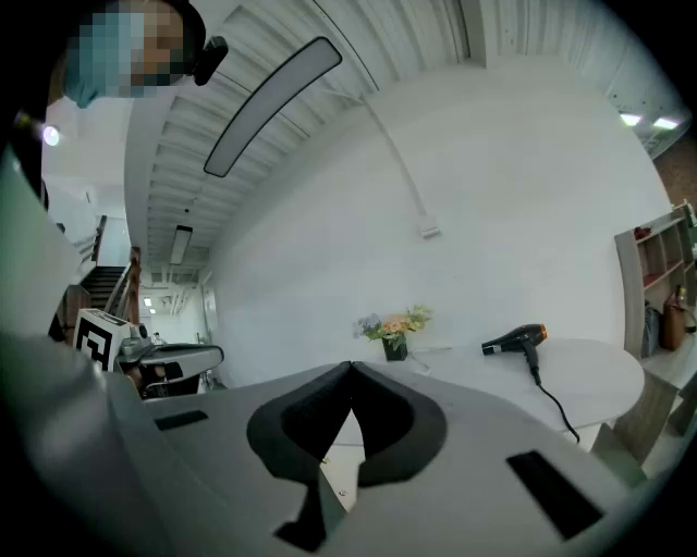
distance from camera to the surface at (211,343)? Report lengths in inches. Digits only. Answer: 97
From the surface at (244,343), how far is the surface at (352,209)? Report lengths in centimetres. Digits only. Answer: 190
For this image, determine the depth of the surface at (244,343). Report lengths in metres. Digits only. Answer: 1.71
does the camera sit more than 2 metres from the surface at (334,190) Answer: No.
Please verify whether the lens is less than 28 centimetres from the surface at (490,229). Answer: No.
